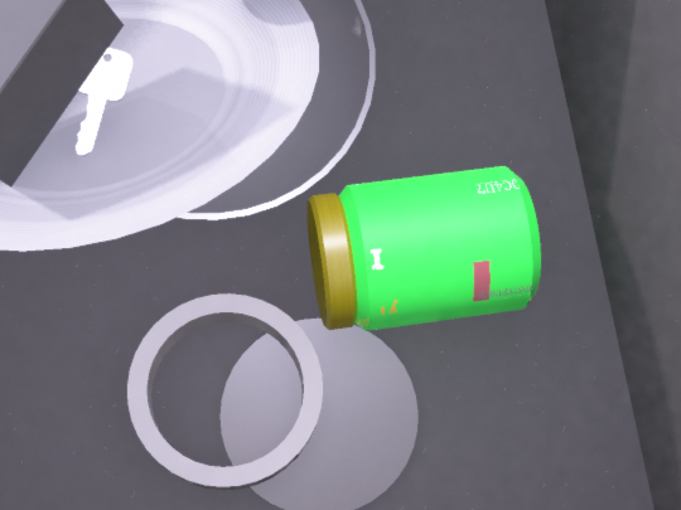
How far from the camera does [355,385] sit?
0.588 metres

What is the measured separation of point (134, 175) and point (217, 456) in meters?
0.163

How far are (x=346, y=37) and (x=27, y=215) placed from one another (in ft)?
0.700

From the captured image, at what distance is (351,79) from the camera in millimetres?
601

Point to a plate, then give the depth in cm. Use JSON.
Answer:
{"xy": [167, 120], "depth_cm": 51.3}

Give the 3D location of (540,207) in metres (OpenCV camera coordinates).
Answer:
(0.109, -0.026, 0.625)

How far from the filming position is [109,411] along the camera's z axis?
581 mm

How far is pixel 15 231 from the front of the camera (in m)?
0.461

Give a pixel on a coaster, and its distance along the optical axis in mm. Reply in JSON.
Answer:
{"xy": [346, 428], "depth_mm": 582}

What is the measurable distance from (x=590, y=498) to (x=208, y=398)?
202 mm

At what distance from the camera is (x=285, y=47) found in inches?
20.68

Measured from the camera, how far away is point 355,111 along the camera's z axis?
0.588 m

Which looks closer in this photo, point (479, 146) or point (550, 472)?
point (550, 472)

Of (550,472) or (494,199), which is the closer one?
(494,199)

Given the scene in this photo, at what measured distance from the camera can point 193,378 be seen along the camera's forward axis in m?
0.588

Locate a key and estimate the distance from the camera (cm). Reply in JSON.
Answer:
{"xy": [101, 92], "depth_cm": 50.3}

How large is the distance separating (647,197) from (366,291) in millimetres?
140

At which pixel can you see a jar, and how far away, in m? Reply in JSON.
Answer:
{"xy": [424, 249], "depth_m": 0.539}

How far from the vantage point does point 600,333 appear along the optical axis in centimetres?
60.8

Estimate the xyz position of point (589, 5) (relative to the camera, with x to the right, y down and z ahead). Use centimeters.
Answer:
(12.7, -12.7, 58.6)
